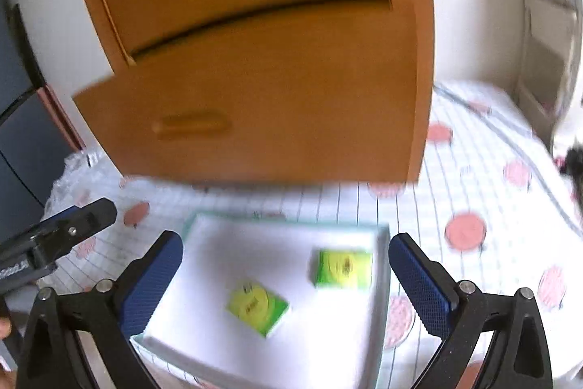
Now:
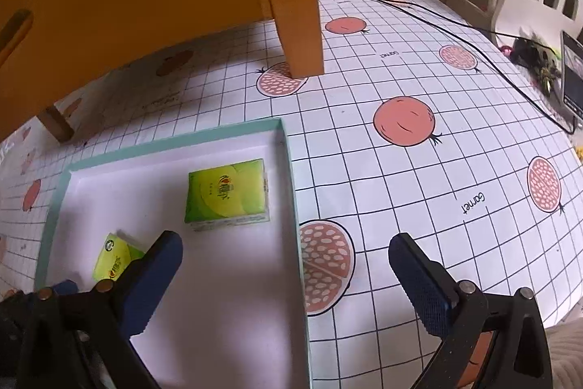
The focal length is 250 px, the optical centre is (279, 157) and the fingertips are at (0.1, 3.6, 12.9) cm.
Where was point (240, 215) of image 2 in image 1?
[354, 288]
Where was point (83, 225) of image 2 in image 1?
[212, 263]
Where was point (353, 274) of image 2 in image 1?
[411, 330]
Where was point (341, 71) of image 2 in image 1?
[428, 180]
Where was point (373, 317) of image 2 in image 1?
[416, 357]
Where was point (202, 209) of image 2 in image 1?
[329, 279]
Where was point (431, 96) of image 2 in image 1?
[488, 210]
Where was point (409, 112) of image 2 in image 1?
[470, 223]
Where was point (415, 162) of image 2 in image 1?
[464, 262]
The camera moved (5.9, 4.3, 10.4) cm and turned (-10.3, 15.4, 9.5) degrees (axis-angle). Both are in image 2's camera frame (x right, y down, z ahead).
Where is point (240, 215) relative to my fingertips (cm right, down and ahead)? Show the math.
In image 1: (354, 288)
Lens distortion: too large to triangulate
Estimated depth ≈ 18.0 cm
Right of the camera = (x - centre x) * depth / focal length = (240 - 279) * 18.0 / 250 = -2.8 cm
Down from the camera = (y - centre y) * depth / focal length = (215 - 157) * 18.0 / 250 = 4.2 cm
Offset = (right, down, depth) - fingertips = (-2.8, 4.2, 18.0) - (0.1, 3.6, 12.9) = (-2.9, 0.6, 5.1) cm
Between the fingers? no
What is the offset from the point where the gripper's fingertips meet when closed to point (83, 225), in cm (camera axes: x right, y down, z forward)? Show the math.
In image 1: (212, 263)
Lens distortion: too large to triangulate
Estimated depth ≈ 21.6 cm
Right of the camera ≈ -22.8 cm
Down from the camera ≈ 7.9 cm
Offset = (right, down, depth) - fingertips = (-22.8, 7.9, 21.6) - (0.1, 3.6, 12.9) = (-22.9, 4.3, 8.7) cm
Between the fingers? no
